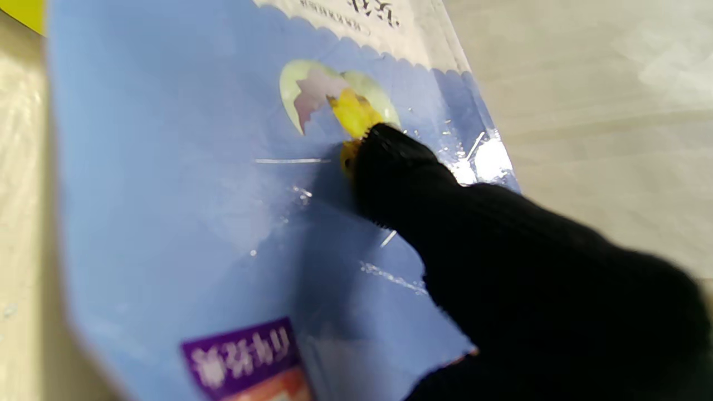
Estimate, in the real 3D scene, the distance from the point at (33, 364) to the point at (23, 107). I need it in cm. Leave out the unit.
16.2
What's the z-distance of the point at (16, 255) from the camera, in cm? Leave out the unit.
18.2
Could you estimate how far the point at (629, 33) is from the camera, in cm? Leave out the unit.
47.5
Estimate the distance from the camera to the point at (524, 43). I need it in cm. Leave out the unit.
52.3
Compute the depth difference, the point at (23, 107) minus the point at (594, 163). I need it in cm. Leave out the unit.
-23.9
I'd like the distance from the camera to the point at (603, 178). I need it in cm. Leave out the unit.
42.4
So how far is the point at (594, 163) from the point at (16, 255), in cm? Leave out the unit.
61.8
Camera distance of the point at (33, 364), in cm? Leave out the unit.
18.0
